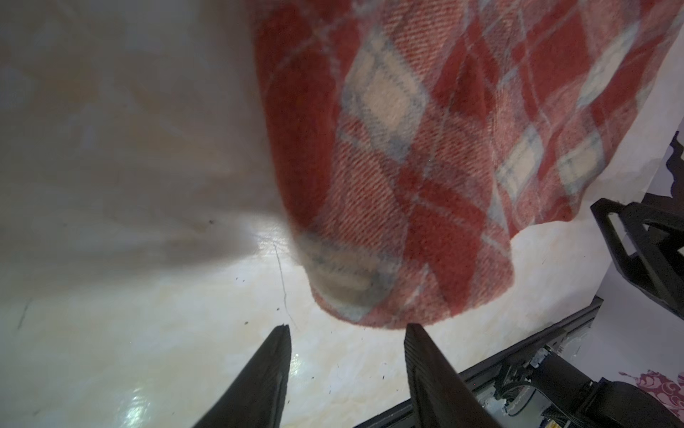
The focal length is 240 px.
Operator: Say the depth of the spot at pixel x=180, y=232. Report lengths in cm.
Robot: ~10.2 cm
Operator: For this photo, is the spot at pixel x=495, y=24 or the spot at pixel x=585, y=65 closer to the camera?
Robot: the spot at pixel x=495, y=24
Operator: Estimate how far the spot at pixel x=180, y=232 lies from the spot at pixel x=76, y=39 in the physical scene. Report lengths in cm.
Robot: ~6.6 cm
